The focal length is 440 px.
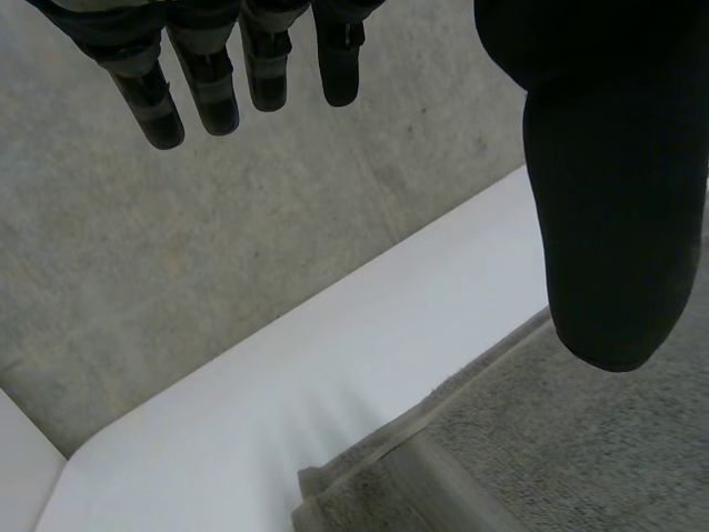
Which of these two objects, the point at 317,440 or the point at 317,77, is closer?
the point at 317,440

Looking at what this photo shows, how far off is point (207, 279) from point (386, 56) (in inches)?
16.88

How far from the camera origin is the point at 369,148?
677mm

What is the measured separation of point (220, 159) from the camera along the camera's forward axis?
604 millimetres

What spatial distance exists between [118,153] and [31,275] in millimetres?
188

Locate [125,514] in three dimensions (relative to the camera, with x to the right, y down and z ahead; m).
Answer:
(-0.216, 0.234, 0.405)

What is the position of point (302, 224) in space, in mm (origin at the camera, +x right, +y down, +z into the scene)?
(-78, -62, 657)

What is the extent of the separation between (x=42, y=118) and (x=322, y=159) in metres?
0.35

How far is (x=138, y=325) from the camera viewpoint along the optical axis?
596mm

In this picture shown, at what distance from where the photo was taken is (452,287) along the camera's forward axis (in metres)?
0.49

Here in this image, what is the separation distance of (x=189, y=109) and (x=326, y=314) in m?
0.33

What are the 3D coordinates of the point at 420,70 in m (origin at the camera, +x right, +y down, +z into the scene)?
(0.104, -0.309, 0.688)

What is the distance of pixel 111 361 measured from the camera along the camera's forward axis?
59.1 cm

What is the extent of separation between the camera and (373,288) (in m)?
0.60

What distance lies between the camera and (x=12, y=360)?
0.55 meters

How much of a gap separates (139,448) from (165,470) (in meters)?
0.08

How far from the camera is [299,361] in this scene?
51.7cm

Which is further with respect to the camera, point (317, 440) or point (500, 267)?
point (500, 267)

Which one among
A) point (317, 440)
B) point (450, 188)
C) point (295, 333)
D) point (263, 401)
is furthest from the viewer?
point (450, 188)

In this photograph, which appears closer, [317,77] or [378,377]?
[378,377]

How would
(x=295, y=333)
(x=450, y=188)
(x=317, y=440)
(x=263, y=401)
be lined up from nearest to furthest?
(x=317, y=440)
(x=263, y=401)
(x=295, y=333)
(x=450, y=188)

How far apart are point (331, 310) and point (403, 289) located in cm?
10.9

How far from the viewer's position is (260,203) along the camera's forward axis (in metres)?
0.63
